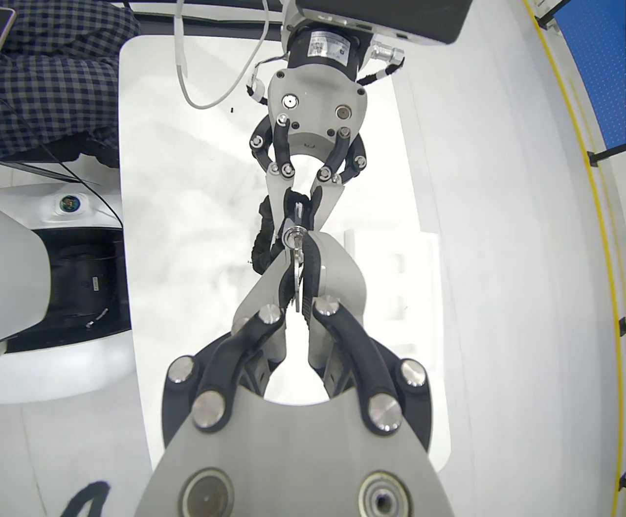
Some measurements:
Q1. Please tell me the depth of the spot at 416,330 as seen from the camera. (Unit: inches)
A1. 18.8

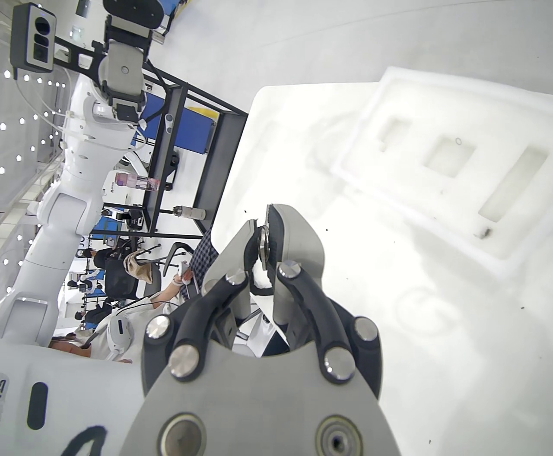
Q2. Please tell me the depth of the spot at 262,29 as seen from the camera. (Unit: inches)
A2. 72.9

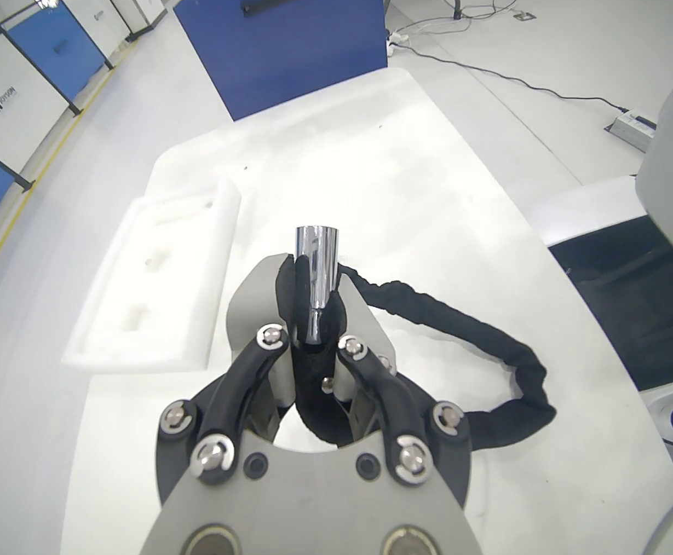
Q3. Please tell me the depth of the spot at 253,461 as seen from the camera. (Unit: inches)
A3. 2.3

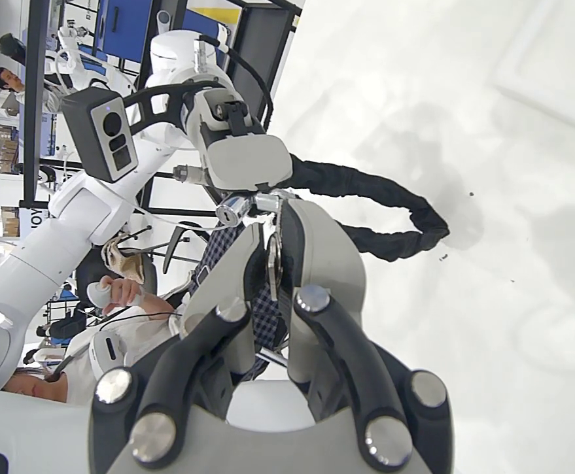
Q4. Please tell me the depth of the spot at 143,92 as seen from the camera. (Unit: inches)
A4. 10.3

